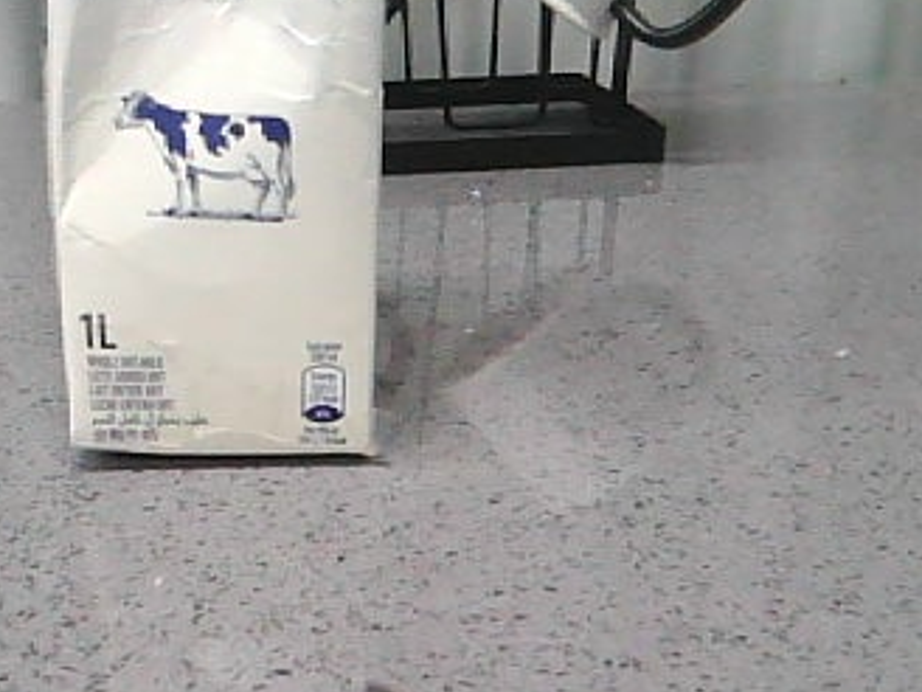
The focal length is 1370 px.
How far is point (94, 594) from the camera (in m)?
0.28
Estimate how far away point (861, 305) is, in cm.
43.3
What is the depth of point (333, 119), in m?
0.30
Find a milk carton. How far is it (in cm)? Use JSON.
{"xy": [212, 15], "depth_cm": 28.7}
